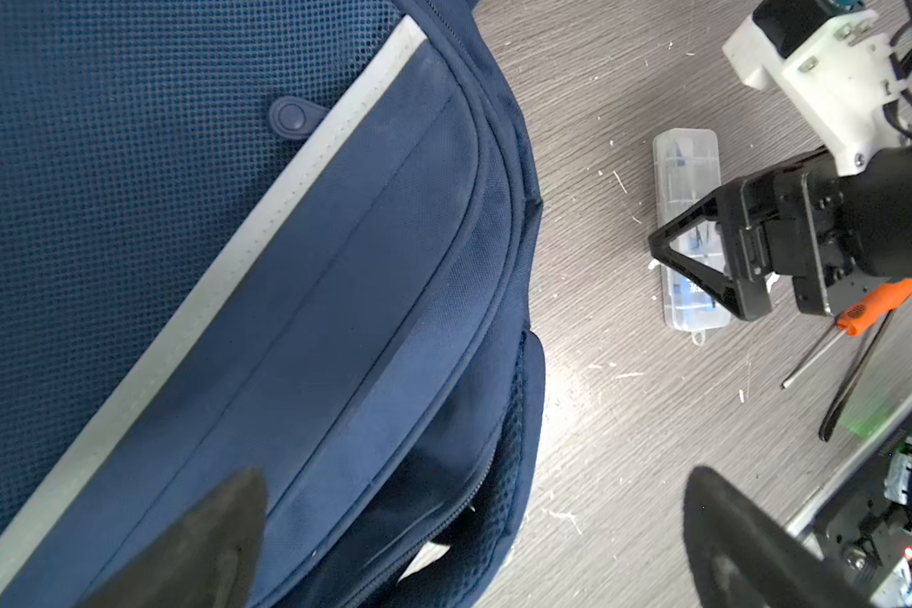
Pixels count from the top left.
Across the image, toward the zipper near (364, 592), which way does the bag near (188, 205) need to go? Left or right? Right
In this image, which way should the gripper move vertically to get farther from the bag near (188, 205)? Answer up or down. Down
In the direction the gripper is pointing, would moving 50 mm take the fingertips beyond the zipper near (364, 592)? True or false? True
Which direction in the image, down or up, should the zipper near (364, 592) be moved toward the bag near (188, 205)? Up
